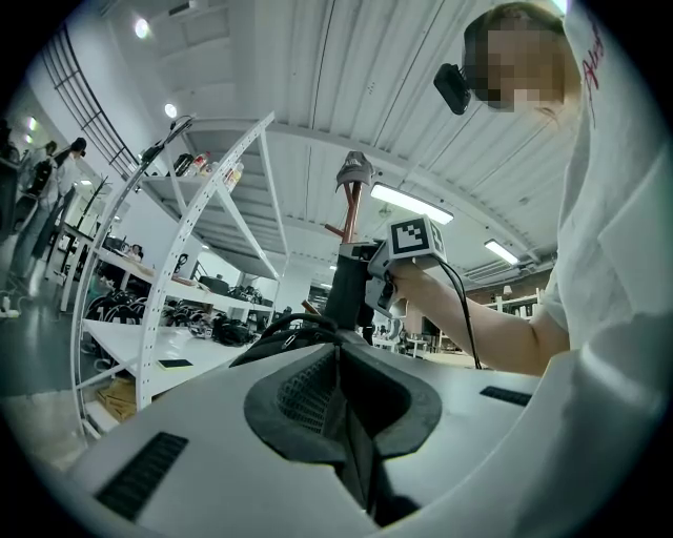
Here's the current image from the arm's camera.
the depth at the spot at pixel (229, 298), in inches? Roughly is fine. Estimated at 34 inches.
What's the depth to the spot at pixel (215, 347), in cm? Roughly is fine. 94 centimetres.
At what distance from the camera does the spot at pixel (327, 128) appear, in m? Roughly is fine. Close to 1.44 metres.
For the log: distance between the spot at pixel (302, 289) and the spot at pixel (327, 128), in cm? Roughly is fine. Just about 467 centimetres.
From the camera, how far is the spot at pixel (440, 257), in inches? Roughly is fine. The camera is 8 inches from the spot at pixel (440, 257).
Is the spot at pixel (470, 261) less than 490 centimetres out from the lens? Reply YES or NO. YES.
